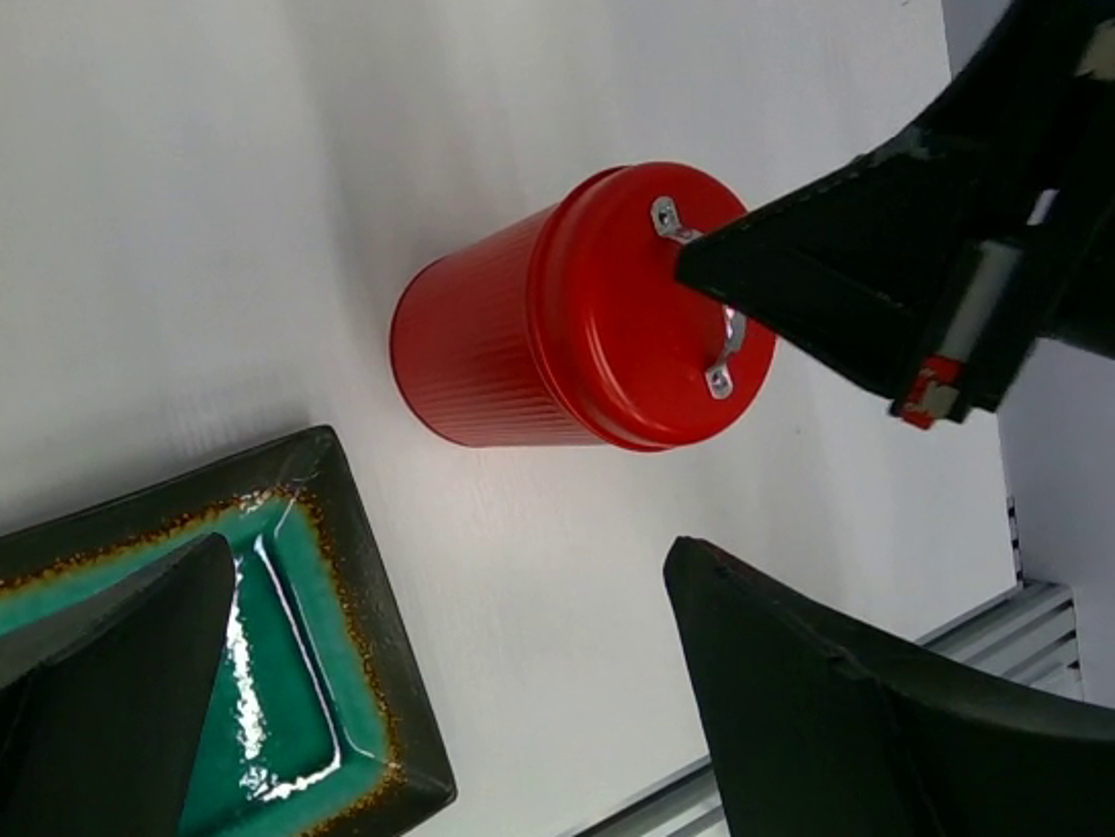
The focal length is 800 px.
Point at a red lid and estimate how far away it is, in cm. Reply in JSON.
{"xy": [629, 340], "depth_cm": 28.0}
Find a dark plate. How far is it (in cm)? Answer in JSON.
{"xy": [324, 760], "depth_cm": 38.6}
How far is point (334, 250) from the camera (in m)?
0.397
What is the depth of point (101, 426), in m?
0.349
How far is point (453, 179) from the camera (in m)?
0.428
